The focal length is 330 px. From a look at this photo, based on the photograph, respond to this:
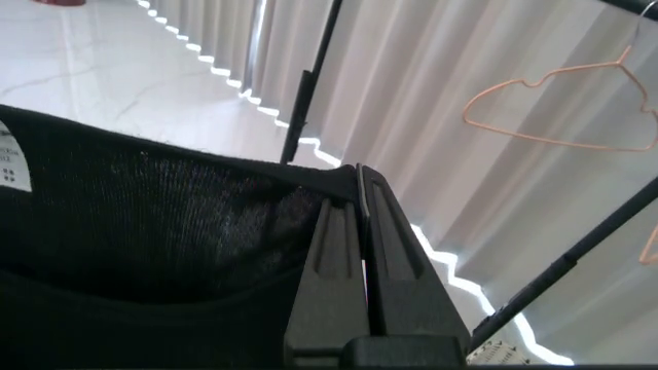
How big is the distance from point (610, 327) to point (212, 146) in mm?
1721

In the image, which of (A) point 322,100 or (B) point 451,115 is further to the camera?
(A) point 322,100

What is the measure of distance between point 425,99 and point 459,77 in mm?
147

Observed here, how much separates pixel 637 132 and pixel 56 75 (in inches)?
99.02

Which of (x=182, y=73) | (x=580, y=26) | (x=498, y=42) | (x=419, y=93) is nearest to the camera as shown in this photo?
(x=580, y=26)

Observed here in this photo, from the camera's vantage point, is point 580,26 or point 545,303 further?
point 545,303

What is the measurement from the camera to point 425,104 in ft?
4.061

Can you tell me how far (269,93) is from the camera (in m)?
1.841

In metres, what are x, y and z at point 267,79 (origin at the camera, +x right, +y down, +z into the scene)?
(-0.324, -0.572, 1.816)

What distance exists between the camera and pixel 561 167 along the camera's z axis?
3.190 ft

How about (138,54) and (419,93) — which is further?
(138,54)

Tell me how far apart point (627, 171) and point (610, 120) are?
14.2 cm

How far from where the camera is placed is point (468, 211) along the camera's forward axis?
1235 millimetres

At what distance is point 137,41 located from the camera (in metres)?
2.252

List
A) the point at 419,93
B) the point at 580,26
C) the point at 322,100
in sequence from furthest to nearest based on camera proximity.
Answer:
the point at 322,100 → the point at 419,93 → the point at 580,26

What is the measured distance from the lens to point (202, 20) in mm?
2115

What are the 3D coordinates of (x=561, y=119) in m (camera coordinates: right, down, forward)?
(0.674, -0.184, 0.940)

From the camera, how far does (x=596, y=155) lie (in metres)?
0.905

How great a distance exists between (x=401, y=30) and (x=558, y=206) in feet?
2.594

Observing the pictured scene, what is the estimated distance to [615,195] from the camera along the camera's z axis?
0.900 meters

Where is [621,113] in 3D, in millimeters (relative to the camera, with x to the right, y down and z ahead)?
(758, -180, 839)

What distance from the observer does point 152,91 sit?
188.9 centimetres

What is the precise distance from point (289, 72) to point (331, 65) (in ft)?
0.951
